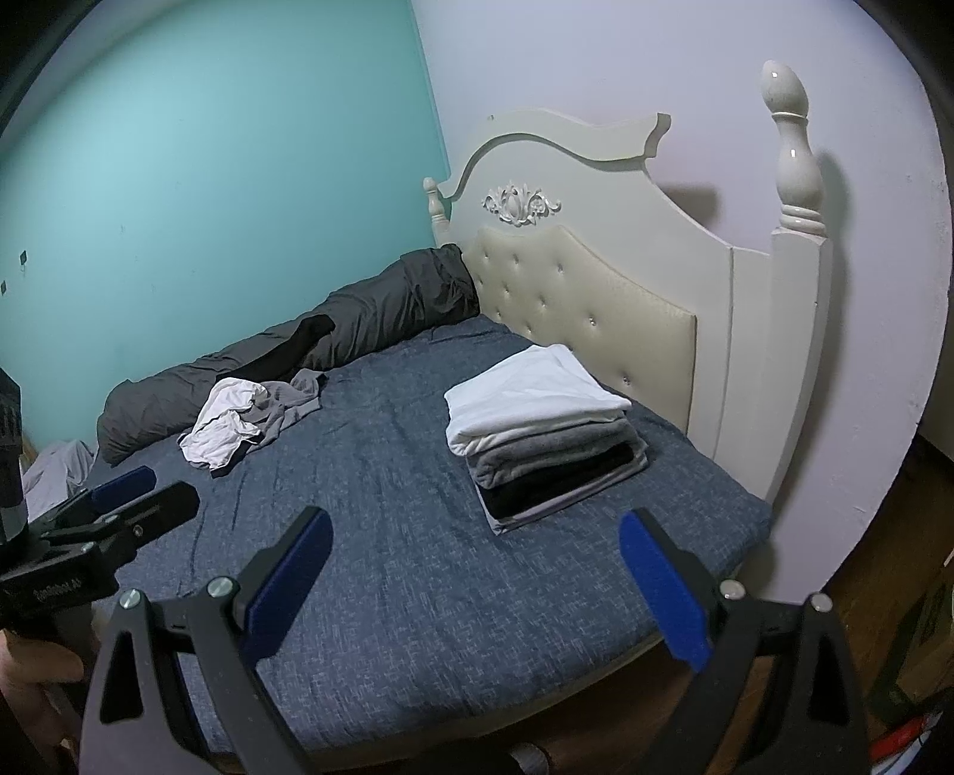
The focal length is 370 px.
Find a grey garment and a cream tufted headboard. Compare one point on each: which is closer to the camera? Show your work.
Grey garment: at (495, 467), depth ≈ 48.1 cm
Cream tufted headboard: at (578, 254), depth ≈ 66.3 cm
Compare the depths: 48.1 < 66.3
Answer: grey garment
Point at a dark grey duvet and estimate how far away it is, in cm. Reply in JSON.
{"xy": [429, 620], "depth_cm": 40.7}
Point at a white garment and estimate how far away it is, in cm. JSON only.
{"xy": [220, 431], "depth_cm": 91.1}
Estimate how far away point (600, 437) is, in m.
0.482
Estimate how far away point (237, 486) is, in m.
0.764
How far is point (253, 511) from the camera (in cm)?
67.5
